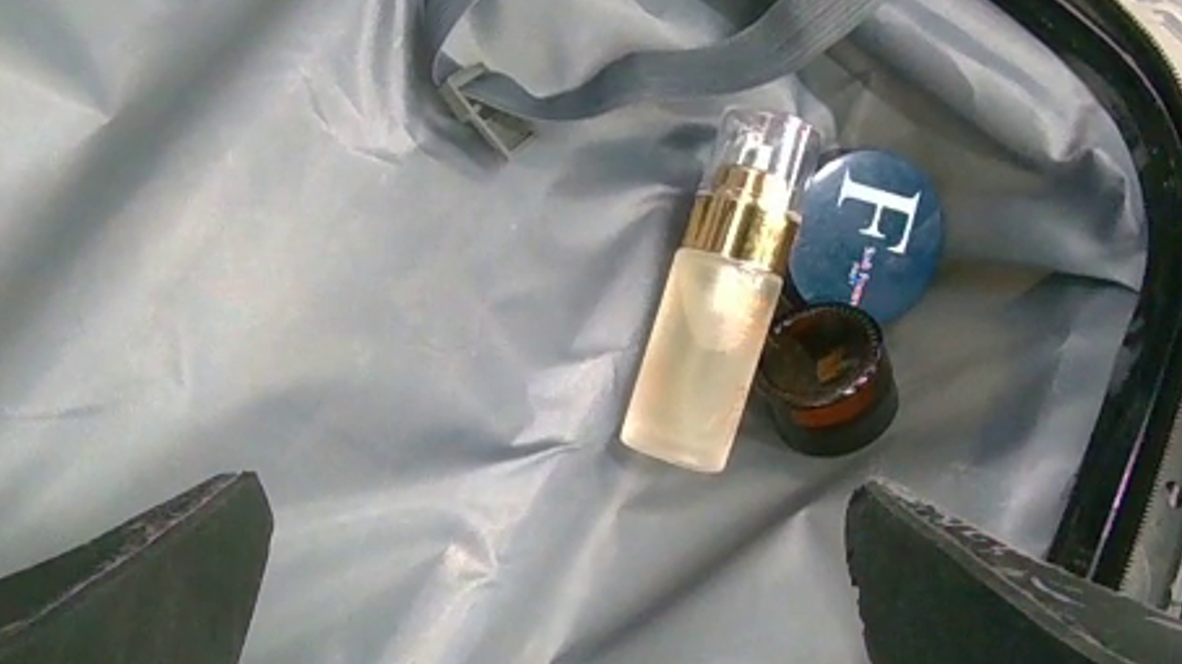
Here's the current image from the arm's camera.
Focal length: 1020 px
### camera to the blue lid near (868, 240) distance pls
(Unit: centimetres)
About 36.1 centimetres.

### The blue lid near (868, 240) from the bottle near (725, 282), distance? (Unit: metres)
About 0.066 metres.

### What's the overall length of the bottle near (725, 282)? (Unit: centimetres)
About 12.0 centimetres.

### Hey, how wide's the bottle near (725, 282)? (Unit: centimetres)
About 3.6 centimetres.

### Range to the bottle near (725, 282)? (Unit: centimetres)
About 33.1 centimetres.

